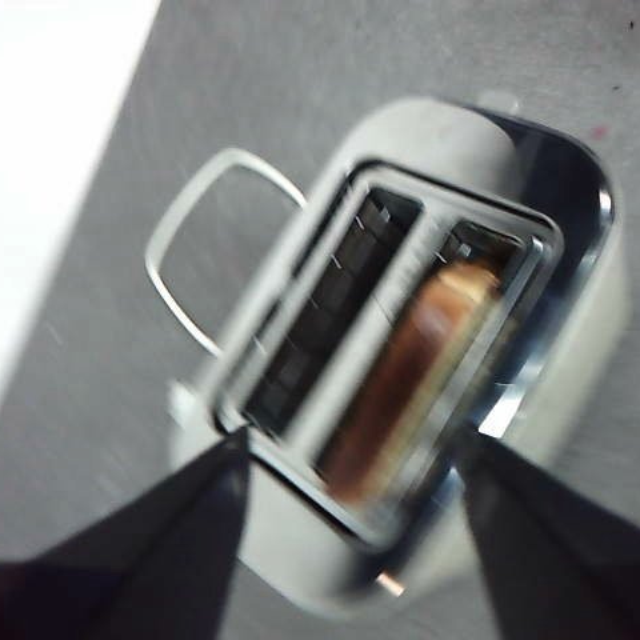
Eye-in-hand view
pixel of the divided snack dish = Not in view
pixel of the toaster = x=452, y=335
